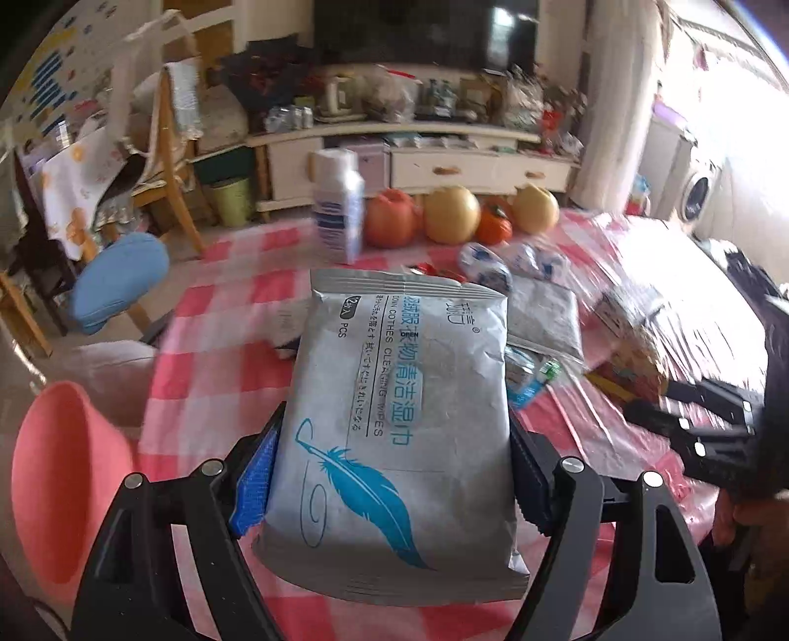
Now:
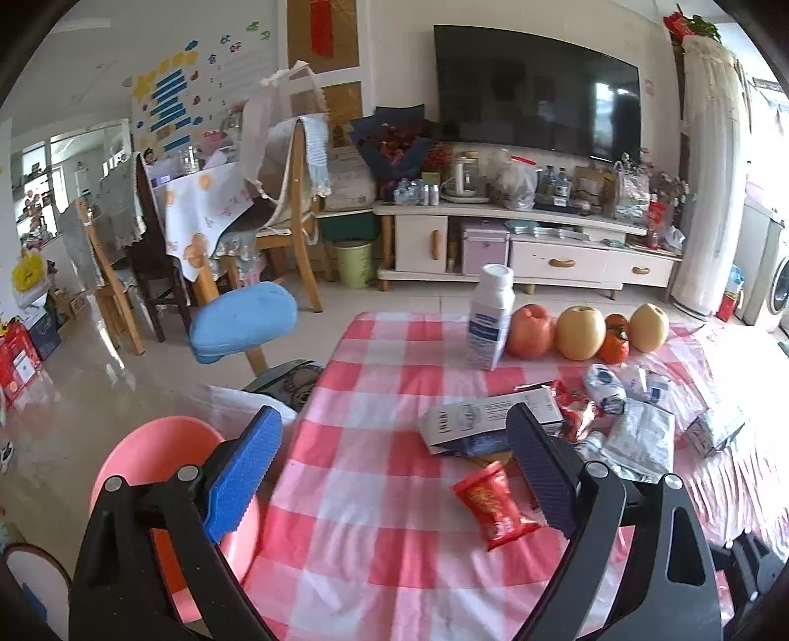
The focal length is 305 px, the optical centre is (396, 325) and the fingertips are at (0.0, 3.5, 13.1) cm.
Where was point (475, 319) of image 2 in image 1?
[320, 209]
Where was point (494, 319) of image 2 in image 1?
[339, 205]
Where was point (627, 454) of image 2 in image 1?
[517, 332]
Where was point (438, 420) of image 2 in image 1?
[280, 319]
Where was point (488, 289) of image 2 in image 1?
[327, 174]
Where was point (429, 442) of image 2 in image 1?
[274, 345]
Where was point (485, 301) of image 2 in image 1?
[326, 187]
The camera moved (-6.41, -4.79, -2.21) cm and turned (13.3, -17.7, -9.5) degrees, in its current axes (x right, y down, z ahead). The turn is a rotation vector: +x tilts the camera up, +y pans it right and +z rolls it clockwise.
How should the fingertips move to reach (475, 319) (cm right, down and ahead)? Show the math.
Match in image 1: (320, 209)
Lens distortion: too large to triangulate
Depth by eye: about 36.3 cm
Right of the camera: about 9.7 cm
Down from the camera: about -0.8 cm
Offset = (right, down, depth) - fingertips = (9.7, -0.8, 36.3) - (0.0, 3.5, 13.1) = (9.7, -4.3, 23.2) cm
Between the fingers? no
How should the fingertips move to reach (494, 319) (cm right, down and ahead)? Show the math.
Match in image 1: (339, 205)
Lens distortion: too large to triangulate
Depth by eye: about 34.8 cm
Right of the camera: about 11.6 cm
Down from the camera: about -0.8 cm
Offset = (right, down, depth) - fingertips = (11.6, -0.8, 34.8) - (0.0, 3.5, 13.1) = (11.6, -4.3, 21.7) cm
Between the fingers? no
